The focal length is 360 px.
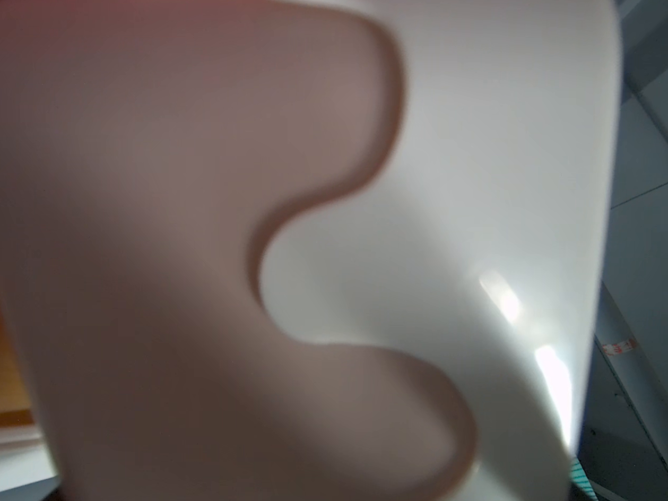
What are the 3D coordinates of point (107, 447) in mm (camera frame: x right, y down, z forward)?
(-38, 30, 57)

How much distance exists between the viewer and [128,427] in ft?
0.19

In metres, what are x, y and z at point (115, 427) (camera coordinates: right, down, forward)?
(-0.036, 0.027, 0.057)

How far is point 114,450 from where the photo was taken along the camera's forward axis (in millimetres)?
58

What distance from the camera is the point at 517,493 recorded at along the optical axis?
65 millimetres

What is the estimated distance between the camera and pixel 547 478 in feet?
0.21

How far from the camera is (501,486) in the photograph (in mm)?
64

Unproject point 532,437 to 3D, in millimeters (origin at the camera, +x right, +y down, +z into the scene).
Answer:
(33, 29, 62)

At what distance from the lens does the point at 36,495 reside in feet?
0.45

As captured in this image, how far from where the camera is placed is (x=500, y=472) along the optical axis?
64 millimetres

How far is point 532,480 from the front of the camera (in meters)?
0.06

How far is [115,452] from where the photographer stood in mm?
58
